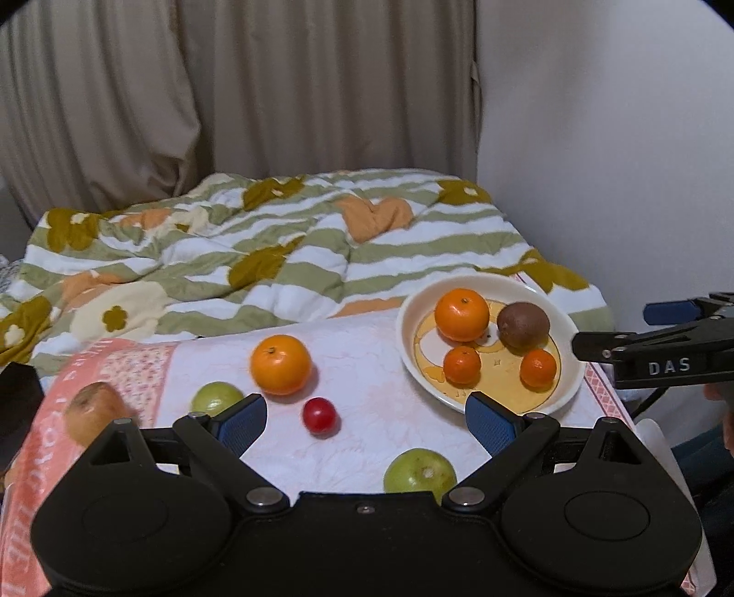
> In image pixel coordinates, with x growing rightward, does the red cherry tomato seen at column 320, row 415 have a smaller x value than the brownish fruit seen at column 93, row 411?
No.
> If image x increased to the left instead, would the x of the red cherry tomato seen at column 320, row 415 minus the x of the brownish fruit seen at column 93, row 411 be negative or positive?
Negative.
